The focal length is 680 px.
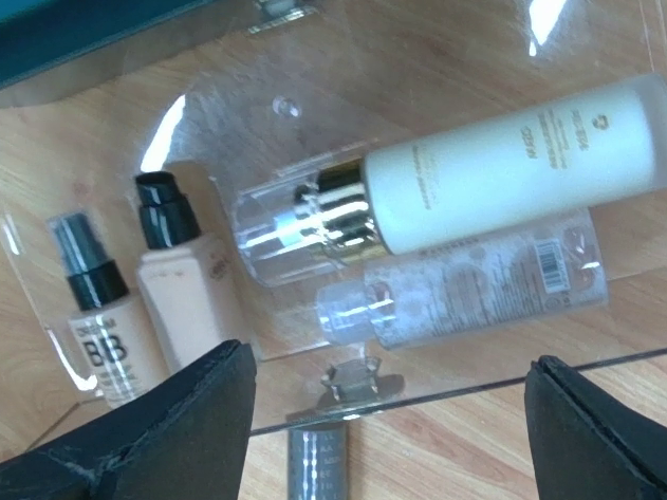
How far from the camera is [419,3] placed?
0.347m

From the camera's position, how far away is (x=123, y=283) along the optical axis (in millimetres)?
317

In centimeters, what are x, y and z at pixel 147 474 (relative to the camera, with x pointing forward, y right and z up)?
(8.9, -2.4, -2.9)

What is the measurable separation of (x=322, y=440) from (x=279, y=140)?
0.159 meters

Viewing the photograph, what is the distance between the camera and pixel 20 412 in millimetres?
426

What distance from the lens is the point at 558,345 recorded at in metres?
0.326

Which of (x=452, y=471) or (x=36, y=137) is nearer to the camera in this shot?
(x=452, y=471)

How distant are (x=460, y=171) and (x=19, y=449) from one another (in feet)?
1.097

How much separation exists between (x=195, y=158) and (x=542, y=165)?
0.212 m

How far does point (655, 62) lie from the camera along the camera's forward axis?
12.32 inches

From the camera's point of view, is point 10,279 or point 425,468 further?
point 10,279

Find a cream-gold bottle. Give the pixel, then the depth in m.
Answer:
(484, 173), 0.244 m

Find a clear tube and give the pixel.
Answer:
(462,289)

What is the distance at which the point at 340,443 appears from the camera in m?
0.345

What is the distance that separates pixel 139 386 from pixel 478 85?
21.6 cm

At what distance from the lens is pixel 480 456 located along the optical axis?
0.340 metres

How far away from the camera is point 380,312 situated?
0.277 m

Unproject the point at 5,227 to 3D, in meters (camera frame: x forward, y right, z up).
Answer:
(0.427, -0.195, 0.012)

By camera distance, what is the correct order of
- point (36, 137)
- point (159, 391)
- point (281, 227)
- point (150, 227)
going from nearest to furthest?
point (159, 391) < point (281, 227) < point (150, 227) < point (36, 137)
